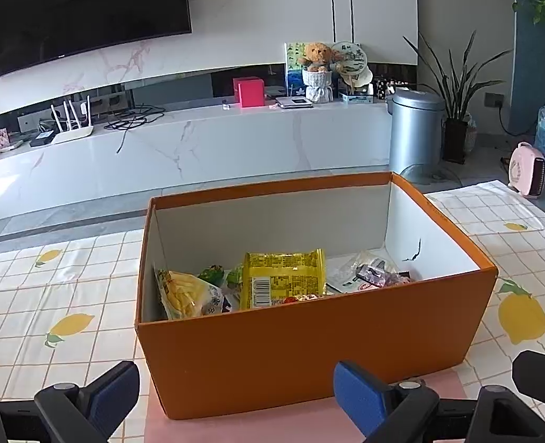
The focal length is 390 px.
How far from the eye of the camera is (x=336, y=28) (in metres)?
1.817

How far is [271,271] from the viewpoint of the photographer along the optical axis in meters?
0.400

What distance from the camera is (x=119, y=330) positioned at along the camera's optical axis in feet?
1.323

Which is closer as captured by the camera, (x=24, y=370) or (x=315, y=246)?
(x=24, y=370)

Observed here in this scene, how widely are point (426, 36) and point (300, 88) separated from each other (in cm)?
82.2

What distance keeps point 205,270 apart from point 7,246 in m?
1.421

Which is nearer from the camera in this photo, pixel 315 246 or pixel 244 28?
pixel 315 246

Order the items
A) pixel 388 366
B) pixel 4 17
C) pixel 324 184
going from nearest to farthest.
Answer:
pixel 388 366, pixel 324 184, pixel 4 17

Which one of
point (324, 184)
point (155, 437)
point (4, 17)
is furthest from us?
point (4, 17)

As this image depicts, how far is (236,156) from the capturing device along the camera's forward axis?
1.787 metres

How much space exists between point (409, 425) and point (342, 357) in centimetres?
23.1

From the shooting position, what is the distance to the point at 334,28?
1819 millimetres

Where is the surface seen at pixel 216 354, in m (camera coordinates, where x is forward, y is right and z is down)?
(0.270, -0.040, 0.096)

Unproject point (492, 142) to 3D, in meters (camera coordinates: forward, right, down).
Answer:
(2.276, 1.453, -0.560)

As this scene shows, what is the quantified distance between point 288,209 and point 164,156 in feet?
4.483

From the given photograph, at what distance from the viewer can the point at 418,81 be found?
2029mm

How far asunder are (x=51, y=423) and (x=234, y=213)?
1.286 feet

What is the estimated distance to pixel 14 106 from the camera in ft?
5.404

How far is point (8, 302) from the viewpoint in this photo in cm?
44.7

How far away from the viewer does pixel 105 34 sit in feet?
4.995

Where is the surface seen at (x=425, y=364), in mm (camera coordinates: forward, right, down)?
(330, 146, 128)

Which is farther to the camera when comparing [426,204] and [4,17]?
[4,17]

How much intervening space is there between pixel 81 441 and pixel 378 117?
193.0 centimetres
